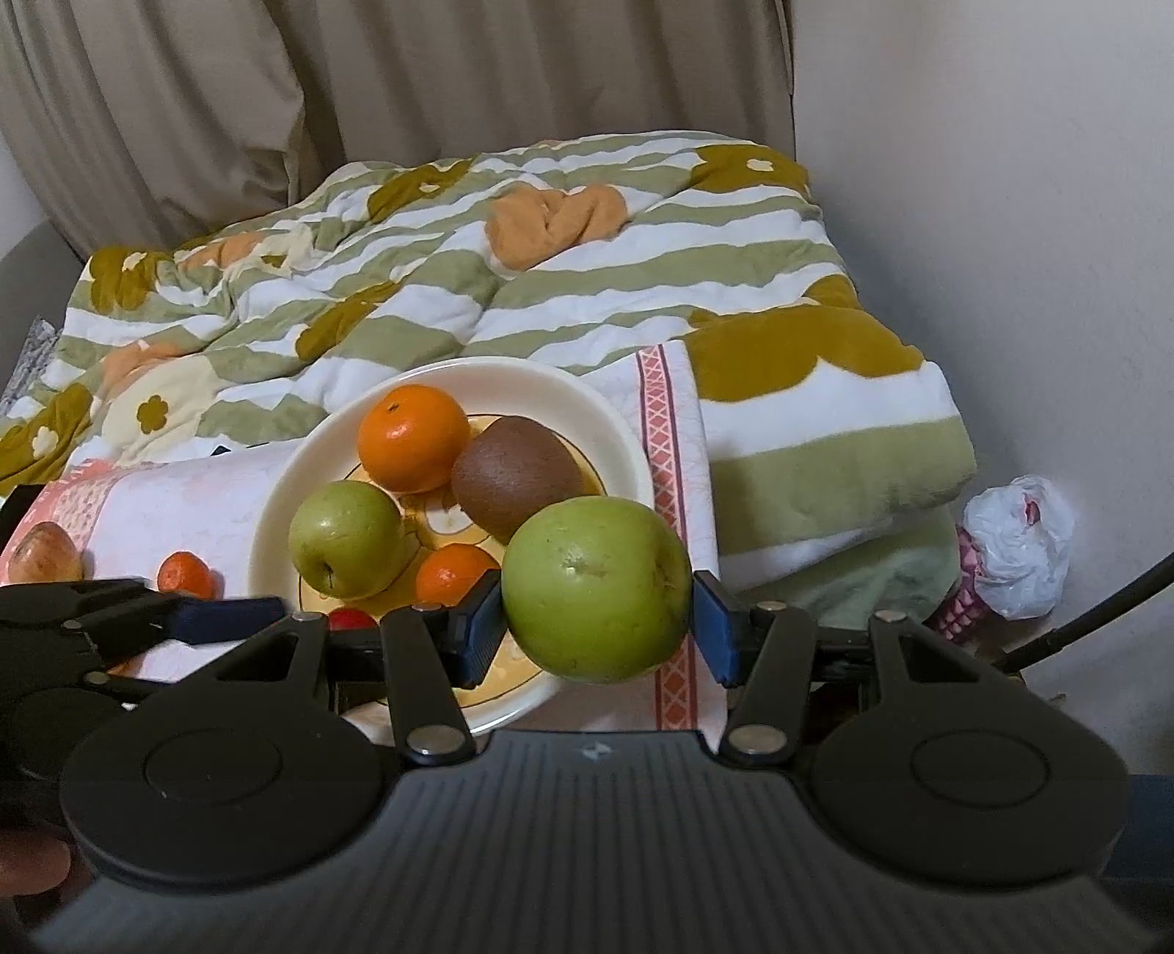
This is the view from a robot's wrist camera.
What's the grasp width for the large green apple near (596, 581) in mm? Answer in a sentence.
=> In reality, the large green apple near (596, 581) is 43 mm wide.
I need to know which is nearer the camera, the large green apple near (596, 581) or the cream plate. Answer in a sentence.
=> Checking the large green apple near (596, 581) against the cream plate, the one with less depth is the large green apple.
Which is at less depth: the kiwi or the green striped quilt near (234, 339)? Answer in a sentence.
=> Of the kiwi and the green striped quilt, the camera is closer to the kiwi.
